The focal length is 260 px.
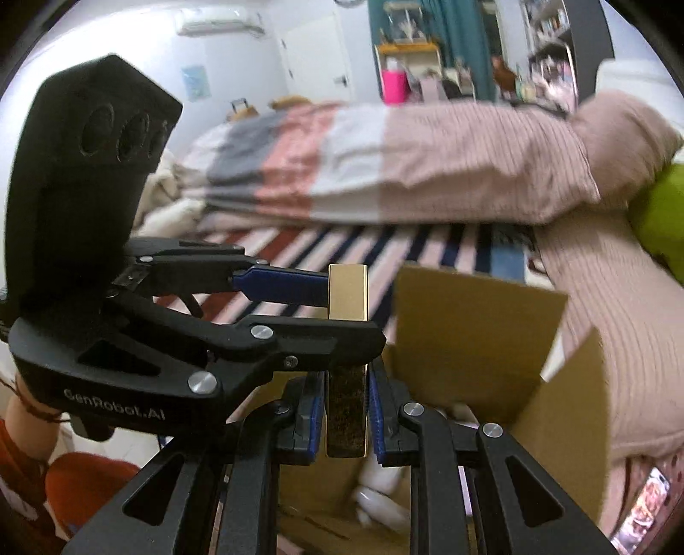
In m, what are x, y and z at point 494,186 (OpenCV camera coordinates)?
(0.270, -0.183, 0.379)

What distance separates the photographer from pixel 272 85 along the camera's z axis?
8.052ft

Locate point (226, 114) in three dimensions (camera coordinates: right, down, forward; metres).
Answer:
(-1.198, -1.866, 2.136)

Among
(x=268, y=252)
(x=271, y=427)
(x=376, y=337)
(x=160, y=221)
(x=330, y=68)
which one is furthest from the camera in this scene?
(x=330, y=68)

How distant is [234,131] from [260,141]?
0.131 metres

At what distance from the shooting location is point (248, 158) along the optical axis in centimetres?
62.7

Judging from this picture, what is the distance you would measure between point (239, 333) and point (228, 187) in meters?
0.694

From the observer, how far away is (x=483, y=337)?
17.3 cm

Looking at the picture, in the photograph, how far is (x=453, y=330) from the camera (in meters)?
0.183

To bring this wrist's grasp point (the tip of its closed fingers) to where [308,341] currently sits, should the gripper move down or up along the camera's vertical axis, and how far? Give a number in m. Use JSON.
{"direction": "up", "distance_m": 0.020}

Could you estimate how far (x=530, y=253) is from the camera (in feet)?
1.343

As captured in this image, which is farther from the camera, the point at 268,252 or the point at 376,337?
the point at 268,252

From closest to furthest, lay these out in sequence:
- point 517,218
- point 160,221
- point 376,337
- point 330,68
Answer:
1. point 376,337
2. point 517,218
3. point 160,221
4. point 330,68

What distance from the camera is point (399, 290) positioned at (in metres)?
0.193

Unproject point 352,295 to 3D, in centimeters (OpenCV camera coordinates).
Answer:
(0.6, 0.2, 12.6)

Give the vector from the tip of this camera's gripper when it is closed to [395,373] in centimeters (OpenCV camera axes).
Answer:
(5.1, 4.1, 10.6)

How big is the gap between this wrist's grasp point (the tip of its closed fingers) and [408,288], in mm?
87

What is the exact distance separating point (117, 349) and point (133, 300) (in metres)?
0.026

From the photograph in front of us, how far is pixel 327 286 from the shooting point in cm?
13.7

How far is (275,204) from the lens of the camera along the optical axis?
1.973ft

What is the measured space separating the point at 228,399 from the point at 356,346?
49 millimetres

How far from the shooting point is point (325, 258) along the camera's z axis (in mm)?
511

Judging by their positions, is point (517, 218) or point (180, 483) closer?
point (180, 483)

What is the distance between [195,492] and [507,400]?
23.5 centimetres

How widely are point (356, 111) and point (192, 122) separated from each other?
2.267 metres

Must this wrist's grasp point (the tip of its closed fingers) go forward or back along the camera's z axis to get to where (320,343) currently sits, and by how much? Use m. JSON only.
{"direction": "back", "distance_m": 0.043}

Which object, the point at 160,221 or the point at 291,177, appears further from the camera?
the point at 160,221
